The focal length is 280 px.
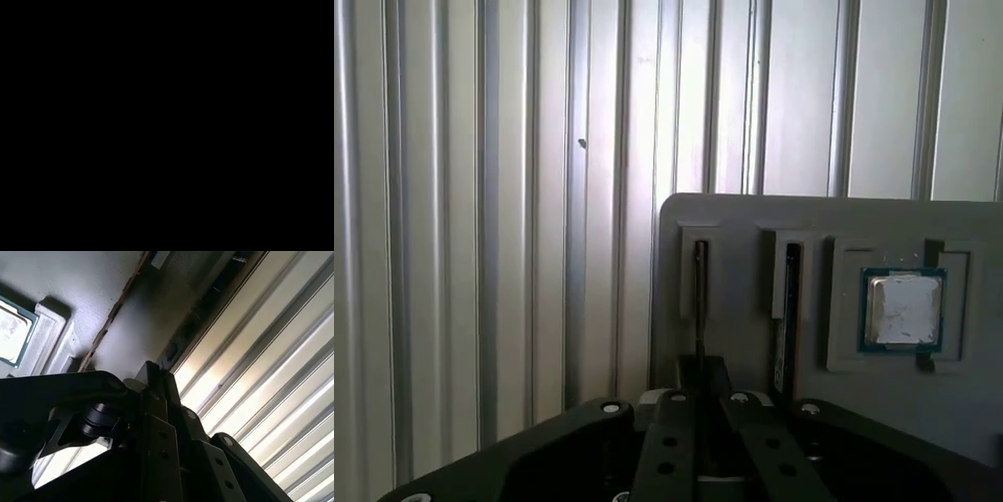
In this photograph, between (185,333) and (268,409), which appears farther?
(268,409)

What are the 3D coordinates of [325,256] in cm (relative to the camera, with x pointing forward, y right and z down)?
(16.3, 8.9, -6.7)

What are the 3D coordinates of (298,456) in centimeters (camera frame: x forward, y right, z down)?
(23.2, 10.9, 6.7)

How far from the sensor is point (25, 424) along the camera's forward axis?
2.76 inches

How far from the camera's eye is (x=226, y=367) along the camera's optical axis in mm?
190

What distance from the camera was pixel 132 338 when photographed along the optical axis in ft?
0.552

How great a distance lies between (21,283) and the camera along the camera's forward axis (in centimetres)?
14.8

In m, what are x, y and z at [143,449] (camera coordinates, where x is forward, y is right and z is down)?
(0.079, -0.007, 0.021)

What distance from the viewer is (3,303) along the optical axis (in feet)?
0.466

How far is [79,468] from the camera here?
7.3cm

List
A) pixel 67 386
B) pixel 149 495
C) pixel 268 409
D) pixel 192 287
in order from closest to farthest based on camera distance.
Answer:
pixel 149 495
pixel 67 386
pixel 192 287
pixel 268 409

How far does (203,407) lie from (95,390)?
119 mm

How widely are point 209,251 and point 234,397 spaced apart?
9.9cm

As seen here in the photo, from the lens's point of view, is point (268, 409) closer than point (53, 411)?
No

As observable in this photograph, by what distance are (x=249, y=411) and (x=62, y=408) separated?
155mm

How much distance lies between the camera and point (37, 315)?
14.8 cm

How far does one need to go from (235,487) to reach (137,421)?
4.0 cm

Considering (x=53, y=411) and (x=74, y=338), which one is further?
(x=74, y=338)

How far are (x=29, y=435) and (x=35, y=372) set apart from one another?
11.2 cm

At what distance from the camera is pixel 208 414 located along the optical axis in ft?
0.677

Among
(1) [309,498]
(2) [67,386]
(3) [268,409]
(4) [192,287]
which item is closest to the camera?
(2) [67,386]

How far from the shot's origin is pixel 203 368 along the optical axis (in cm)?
18.9

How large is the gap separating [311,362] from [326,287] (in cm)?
4.9
